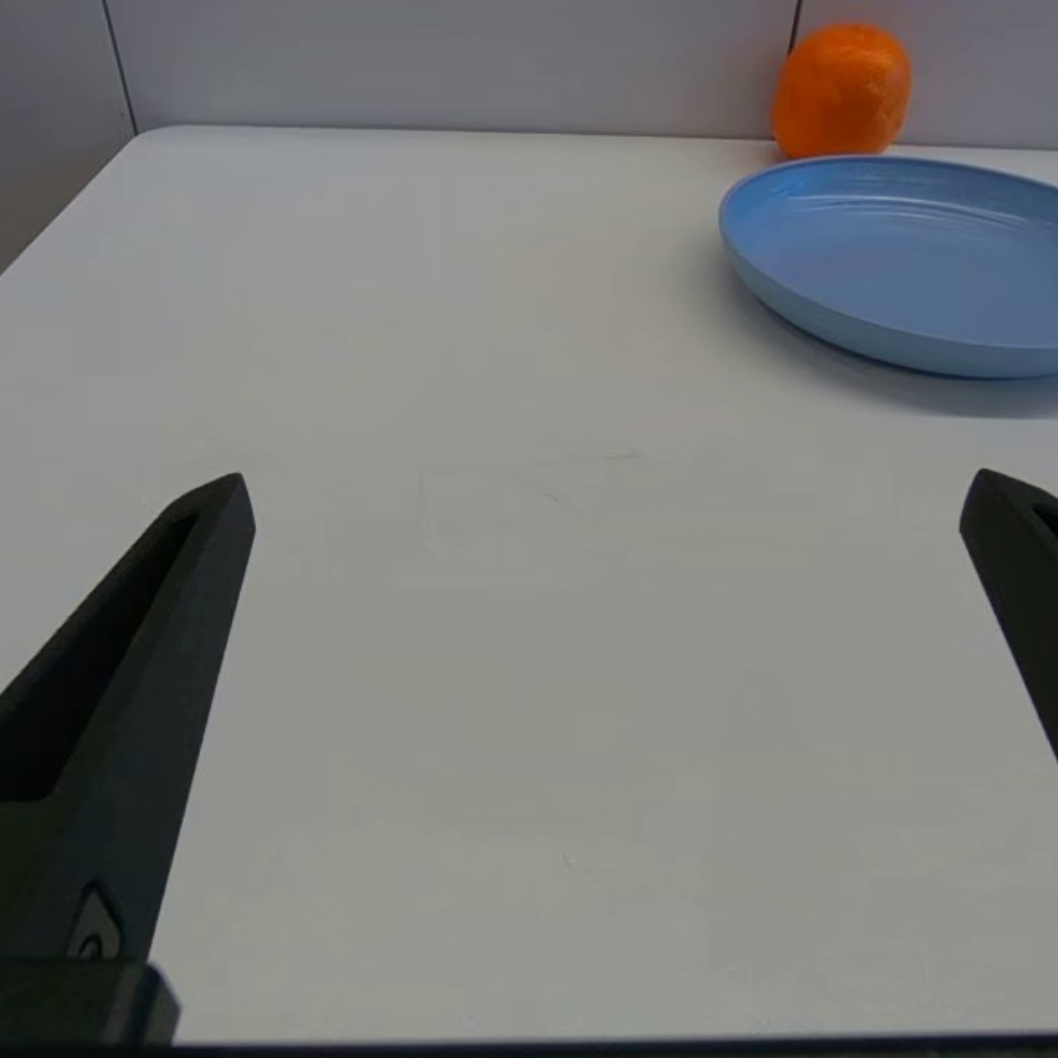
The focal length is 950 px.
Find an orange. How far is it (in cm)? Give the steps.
Pixel: (845, 83)
Edge pixels: (776, 91), (910, 91)
Apparent size = 910 − 776 = 134 px
Real size ≈ 7.1 cm
Depth = focal length × real size ÷ apparent size = 950 × 7.1 ÷ 134 = 50.3 cm
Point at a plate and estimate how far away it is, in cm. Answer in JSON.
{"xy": [955, 269], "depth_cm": 44.8}
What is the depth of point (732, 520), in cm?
31.0
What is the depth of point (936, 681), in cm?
26.0
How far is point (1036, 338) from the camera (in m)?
0.40
